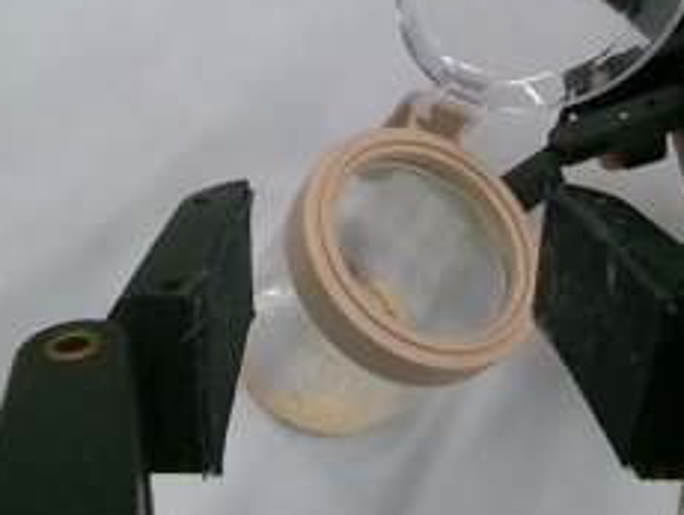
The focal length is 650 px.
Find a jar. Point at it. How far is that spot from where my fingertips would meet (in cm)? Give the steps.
Where the fingertips would meet: pixel (390, 234), depth ≈ 11.2 cm
Jar: pixel (397, 275), depth ≈ 29.6 cm
Ahead = object depth − fingertip depth = 29.6 − 11.2 = 18.4 cm
Right of the fingertips ≈ 1.9 cm
Down from the fingertips ≈ 2.2 cm
Distance = √(ahead² + right² + down²) = √(18.4² + 1.9² + 2.2²) = 18.6 cm
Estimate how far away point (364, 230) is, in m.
0.30
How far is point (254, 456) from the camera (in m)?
0.23
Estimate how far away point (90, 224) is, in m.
0.25
